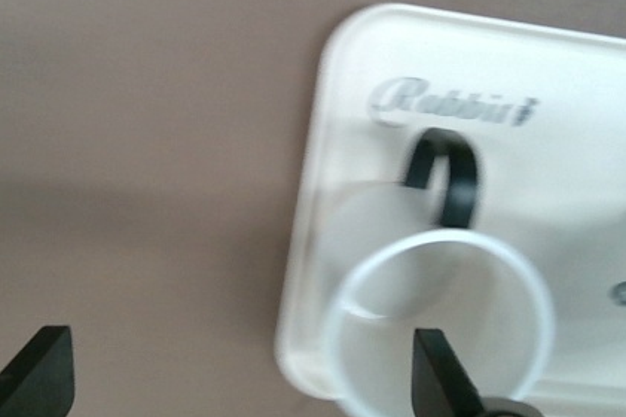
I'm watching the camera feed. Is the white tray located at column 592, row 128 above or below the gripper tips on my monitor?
above

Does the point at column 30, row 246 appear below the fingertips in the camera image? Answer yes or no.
no

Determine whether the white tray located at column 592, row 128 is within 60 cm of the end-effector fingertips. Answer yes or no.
yes

